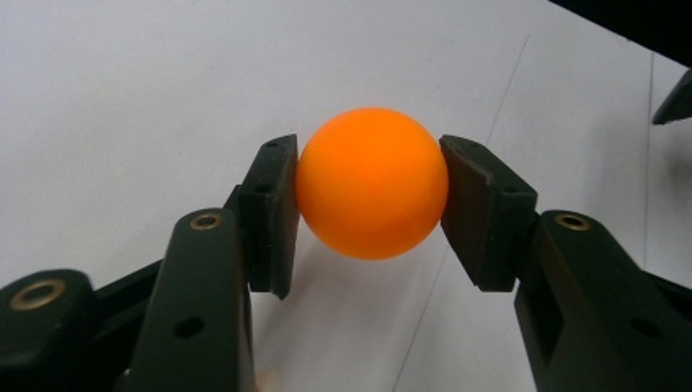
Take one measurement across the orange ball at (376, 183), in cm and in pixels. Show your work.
Actual size ~ 3.9 cm
Opposite edges: (296, 183), (448, 183)
Apparent size = 448 - 296 = 152 px
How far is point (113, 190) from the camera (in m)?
0.130
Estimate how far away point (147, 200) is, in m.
0.131
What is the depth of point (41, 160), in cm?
12.9
